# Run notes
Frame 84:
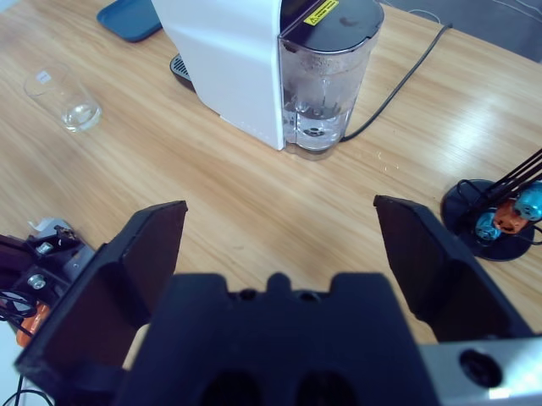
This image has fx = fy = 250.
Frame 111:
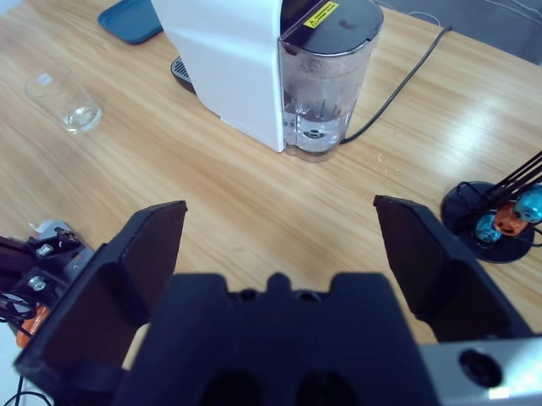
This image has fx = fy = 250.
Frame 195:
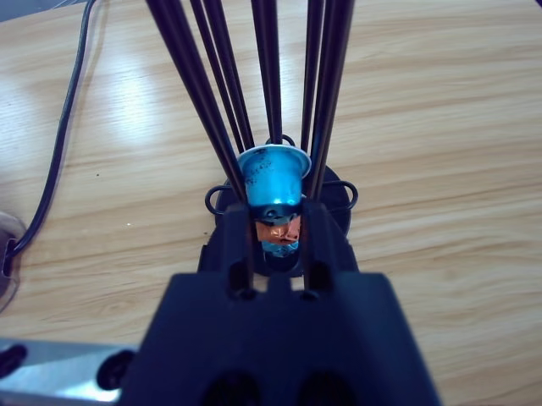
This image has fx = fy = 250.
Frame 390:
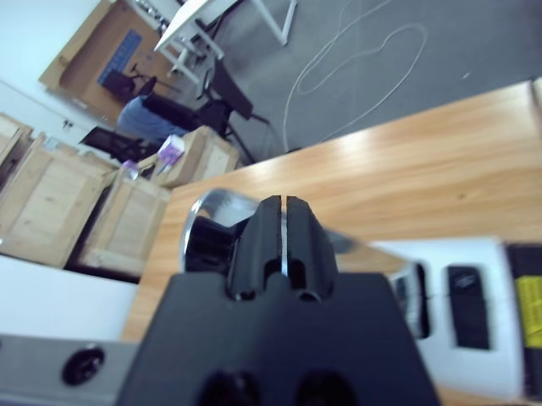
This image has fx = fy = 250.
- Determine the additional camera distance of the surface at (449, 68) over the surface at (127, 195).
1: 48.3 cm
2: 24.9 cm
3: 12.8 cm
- 2
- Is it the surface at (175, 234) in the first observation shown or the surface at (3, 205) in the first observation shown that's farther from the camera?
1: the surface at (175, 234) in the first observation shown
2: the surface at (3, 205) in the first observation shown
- 2
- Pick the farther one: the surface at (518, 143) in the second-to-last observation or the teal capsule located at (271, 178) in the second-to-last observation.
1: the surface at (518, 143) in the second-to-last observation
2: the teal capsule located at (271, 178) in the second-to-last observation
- 1
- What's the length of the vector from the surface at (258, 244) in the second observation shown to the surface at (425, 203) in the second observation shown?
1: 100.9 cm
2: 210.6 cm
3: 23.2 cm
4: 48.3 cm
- 3
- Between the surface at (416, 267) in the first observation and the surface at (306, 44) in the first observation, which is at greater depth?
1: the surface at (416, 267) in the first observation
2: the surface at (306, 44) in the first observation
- 2
